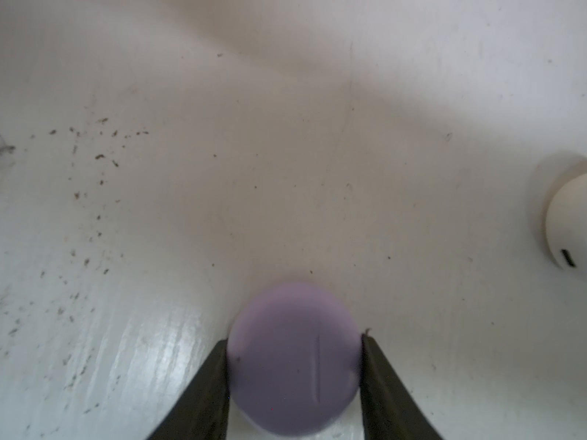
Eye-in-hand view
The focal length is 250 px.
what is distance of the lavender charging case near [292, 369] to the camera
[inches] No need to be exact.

The lavender charging case near [292, 369] sits about 3 in away.

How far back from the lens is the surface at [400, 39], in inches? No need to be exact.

4 in from the camera.

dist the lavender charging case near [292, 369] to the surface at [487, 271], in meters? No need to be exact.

Around 0.10 m, point to point.

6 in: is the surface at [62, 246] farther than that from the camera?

No.

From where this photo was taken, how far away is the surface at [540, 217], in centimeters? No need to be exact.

I'd estimate 12 cm.

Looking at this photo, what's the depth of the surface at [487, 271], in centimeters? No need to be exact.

Looks like 11 cm.

